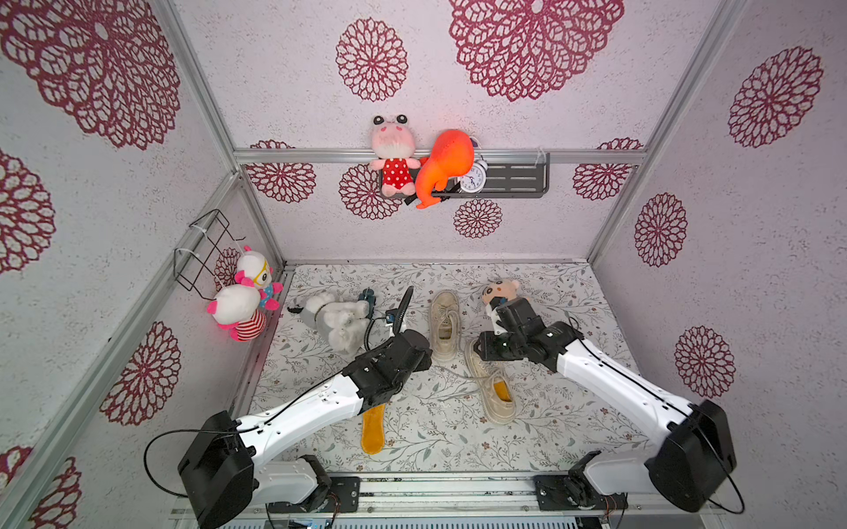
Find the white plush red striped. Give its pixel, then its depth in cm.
(234, 309), 86.7 cm
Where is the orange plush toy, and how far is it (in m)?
(451, 156), 0.843 m
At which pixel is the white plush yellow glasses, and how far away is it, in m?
(253, 270), 0.955 m
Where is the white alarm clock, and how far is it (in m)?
(474, 181), 0.919 m
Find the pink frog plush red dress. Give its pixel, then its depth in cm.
(394, 140), 83.5 cm
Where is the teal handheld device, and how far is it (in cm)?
(367, 295), 102.3 cm
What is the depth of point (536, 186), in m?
0.961
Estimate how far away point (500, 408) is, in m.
0.825
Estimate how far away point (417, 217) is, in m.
1.136
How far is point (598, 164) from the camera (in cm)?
99.4
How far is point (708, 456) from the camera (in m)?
0.412
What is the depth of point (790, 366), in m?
0.608
